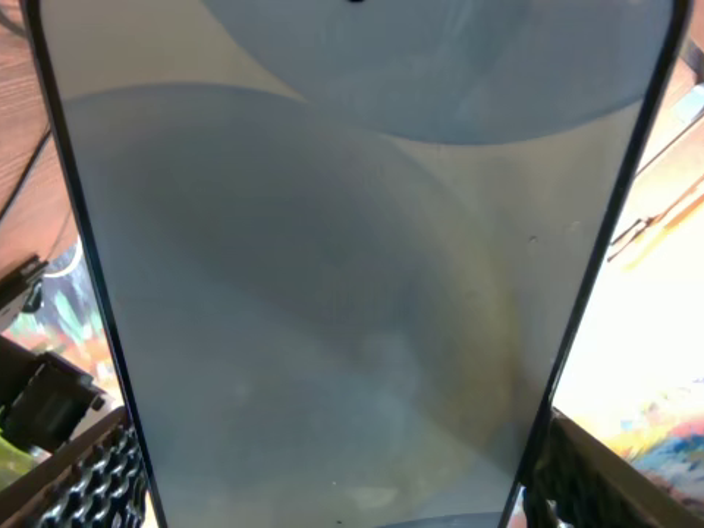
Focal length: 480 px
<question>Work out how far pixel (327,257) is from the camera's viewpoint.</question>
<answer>~7.0 cm</answer>
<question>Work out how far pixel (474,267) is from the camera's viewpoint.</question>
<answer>~7.2 cm</answer>
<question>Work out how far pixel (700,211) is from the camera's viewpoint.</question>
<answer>~102.7 cm</answer>
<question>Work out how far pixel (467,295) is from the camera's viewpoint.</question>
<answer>~7.4 cm</answer>
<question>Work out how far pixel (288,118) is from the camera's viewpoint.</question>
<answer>~6.1 cm</answer>
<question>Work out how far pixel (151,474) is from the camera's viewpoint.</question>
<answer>~9.0 cm</answer>
